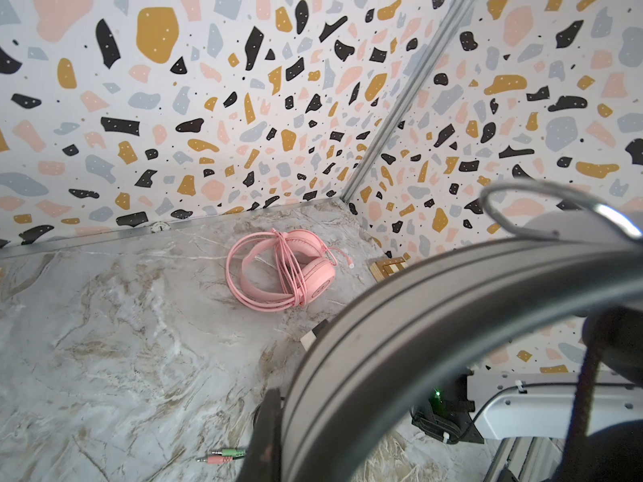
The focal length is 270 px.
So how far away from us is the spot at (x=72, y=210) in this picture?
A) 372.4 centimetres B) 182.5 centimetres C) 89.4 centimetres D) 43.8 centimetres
D
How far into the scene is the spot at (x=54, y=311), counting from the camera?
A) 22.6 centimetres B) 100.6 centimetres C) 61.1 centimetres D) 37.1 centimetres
D
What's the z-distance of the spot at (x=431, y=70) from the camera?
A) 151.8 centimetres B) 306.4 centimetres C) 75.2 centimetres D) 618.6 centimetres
C
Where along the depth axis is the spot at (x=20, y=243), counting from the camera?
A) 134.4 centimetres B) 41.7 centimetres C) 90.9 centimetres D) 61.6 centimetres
B
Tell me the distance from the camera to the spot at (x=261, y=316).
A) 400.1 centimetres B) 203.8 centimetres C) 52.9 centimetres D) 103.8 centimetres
C
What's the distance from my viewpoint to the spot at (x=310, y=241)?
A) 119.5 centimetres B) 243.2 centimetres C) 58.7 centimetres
C
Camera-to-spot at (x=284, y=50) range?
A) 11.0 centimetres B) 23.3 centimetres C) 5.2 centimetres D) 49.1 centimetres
D
